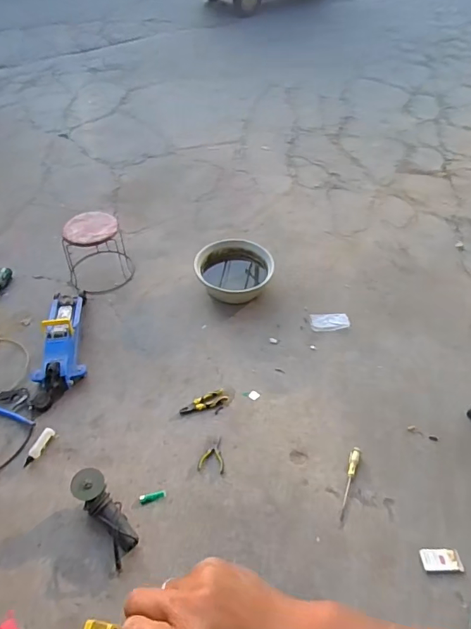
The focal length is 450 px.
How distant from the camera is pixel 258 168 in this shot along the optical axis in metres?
2.753

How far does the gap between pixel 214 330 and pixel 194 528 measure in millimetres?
791

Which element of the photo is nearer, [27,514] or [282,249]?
[27,514]

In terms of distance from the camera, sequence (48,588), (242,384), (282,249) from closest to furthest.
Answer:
(48,588), (242,384), (282,249)

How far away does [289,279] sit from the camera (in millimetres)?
2118

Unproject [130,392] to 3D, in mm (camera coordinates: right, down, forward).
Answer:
(-403, 298, 1710)

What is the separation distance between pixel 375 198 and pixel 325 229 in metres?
0.452

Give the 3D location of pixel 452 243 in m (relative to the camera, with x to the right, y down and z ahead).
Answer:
(1.118, -0.367, 2.295)

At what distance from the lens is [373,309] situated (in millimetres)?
2014

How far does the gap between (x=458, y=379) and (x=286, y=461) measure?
0.776 m

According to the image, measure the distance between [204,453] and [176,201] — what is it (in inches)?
60.14

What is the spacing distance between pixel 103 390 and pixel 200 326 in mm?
479

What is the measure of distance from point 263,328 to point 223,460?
0.614 m

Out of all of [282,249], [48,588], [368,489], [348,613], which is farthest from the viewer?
[282,249]

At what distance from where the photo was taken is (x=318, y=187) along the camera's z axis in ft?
8.785

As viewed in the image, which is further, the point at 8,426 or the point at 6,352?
the point at 6,352

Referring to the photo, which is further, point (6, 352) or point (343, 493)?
point (6, 352)

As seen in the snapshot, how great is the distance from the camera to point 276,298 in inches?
80.30

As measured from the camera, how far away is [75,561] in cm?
132.6

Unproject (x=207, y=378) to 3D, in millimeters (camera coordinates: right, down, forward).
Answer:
(-108, 253, 1753)

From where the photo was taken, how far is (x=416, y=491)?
58.51 inches

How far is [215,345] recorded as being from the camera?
1.844m

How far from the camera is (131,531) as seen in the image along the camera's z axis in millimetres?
1346
